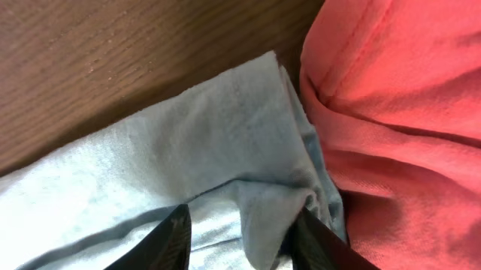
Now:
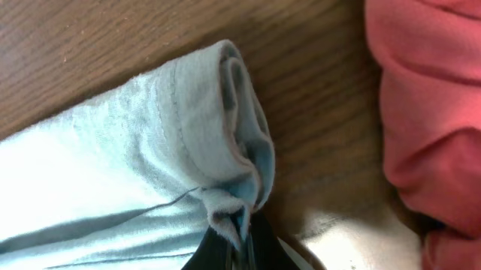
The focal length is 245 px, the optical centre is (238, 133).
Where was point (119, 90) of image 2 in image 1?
[176, 98]
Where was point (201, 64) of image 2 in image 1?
[262, 72]
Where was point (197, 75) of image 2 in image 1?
[260, 81]
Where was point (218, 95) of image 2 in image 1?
[280, 97]
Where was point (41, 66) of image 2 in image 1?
[65, 77]
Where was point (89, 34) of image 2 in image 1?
[117, 43]
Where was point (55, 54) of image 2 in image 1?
[80, 65]
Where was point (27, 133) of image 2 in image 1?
[72, 145]
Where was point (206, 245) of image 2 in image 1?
on the gripper
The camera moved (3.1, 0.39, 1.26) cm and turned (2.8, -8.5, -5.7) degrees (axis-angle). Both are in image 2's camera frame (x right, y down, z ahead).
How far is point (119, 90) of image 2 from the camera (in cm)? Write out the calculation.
Same point in image 1: (176, 98)
Lens distortion: small
Corrected for the turn = (176, 98) rotated by (-2.8, 8.5, 5.7) degrees = (217, 107)
Parallax in x = 217 - 119 = 98 px
Pixels from centre = 217 - 238 = -21 px
Depth = (focal length × move right - pixels from centre × move ahead) / parallax = (245 × 3.1 - (-21) × 1.26) / 98 = (759.5 - (-26.46)) / 98 = 785.96 / 98 = 8.0 cm
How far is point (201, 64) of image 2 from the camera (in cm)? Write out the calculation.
Same point in image 1: (262, 72)
Lens distortion: small
Corrected for the turn = (262, 72) rotated by (-2.8, 8.5, 5.7) degrees = (305, 88)
Parallax in x = 305 - 201 = 104 px
Pixels from centre = 305 - 238 = 67 px
Depth = (focal length × move right - pixels from centre × move ahead) / parallax = (245 × 3.1 - 67 × 1.26) / 104 = (759.5 - 84.42) / 104 = 675.08 / 104 = 6.5 cm
